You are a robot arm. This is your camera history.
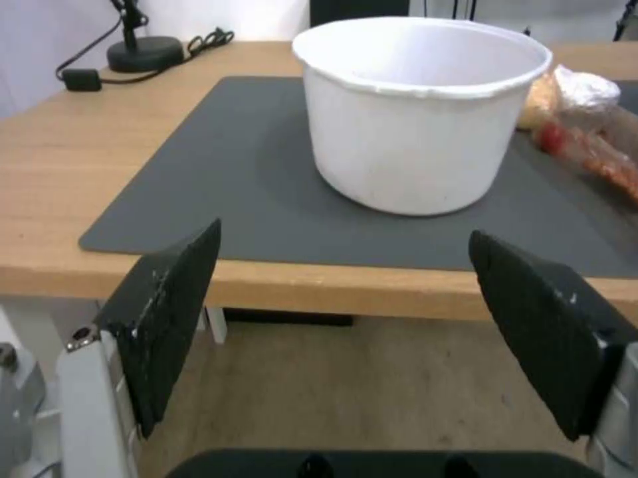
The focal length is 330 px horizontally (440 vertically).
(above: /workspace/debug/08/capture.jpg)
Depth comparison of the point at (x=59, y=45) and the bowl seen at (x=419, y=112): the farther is the point at (x=59, y=45).
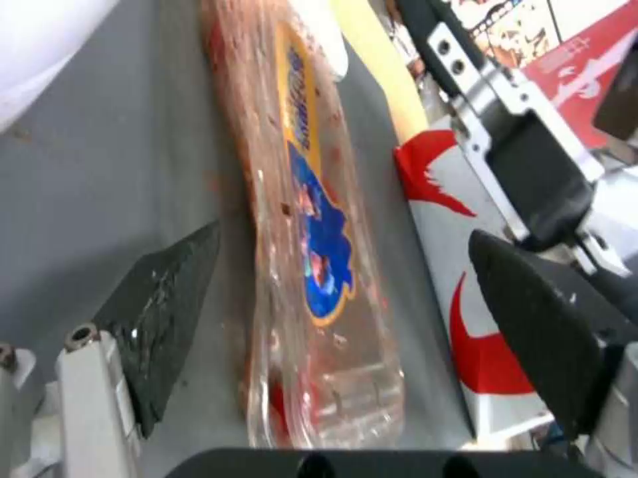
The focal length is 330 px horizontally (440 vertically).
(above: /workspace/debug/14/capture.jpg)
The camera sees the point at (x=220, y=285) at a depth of 148 millimetres.
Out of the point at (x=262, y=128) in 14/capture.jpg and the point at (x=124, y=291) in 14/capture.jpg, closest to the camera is the point at (x=124, y=291) in 14/capture.jpg.
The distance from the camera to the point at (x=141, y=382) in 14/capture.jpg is 77 millimetres.
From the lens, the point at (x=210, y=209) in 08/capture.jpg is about 308 millimetres away.
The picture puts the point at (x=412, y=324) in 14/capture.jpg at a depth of 302 millimetres.
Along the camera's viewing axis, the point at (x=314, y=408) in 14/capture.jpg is 121 millimetres out.
